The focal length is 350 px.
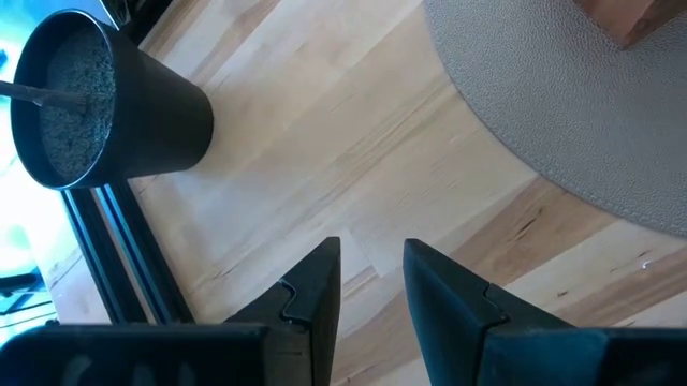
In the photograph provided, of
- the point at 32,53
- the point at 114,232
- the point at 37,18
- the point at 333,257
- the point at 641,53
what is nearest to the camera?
the point at 333,257

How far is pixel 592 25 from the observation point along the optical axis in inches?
7.58

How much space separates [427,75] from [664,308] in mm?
184

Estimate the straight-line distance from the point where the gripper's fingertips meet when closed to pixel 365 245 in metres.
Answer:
0.136

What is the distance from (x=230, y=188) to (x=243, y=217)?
0.028 metres

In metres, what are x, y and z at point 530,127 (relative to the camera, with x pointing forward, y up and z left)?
(0.204, 0.041, -0.109)

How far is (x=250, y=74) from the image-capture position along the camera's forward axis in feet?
0.944

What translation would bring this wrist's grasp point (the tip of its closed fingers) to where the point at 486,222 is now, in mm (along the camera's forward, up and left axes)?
(103, 3, -76)

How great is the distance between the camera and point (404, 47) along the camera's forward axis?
23.6cm

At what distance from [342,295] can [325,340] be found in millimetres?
179

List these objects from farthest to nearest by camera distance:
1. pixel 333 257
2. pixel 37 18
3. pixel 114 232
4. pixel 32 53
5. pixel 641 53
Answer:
1. pixel 37 18
2. pixel 114 232
3. pixel 32 53
4. pixel 641 53
5. pixel 333 257

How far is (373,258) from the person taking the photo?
242mm

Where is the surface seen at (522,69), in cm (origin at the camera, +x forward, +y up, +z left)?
(20.6, 7.6, -10.5)

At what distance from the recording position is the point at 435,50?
0.228 meters

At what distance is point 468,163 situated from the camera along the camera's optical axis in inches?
8.58

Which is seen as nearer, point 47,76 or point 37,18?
point 47,76

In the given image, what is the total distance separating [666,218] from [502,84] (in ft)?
0.365

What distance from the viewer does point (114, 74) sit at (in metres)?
0.210

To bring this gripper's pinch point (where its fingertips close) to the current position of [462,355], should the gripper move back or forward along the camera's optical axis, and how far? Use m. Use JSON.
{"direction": "back", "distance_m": 0.042}

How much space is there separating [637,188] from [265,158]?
241 mm

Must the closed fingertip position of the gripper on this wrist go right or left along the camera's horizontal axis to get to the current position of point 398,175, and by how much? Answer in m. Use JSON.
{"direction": "right", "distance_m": 0.026}

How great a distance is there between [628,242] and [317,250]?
184 mm

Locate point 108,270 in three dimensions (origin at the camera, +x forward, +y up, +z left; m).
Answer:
(0.320, -0.069, 0.220)

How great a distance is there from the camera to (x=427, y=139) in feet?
0.750

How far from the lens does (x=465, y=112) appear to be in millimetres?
219

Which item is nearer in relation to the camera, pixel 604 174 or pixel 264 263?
pixel 604 174
